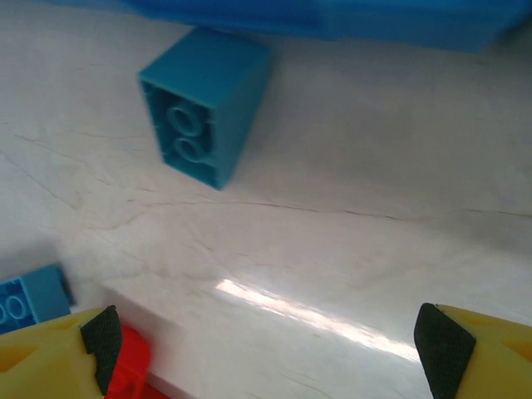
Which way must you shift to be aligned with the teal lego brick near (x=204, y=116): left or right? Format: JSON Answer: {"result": "left"}
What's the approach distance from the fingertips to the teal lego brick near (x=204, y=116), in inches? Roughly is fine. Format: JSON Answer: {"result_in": 2}
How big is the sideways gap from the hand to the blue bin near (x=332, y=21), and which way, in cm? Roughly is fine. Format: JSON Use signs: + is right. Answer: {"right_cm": 2}
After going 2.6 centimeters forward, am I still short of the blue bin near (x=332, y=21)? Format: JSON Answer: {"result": true}
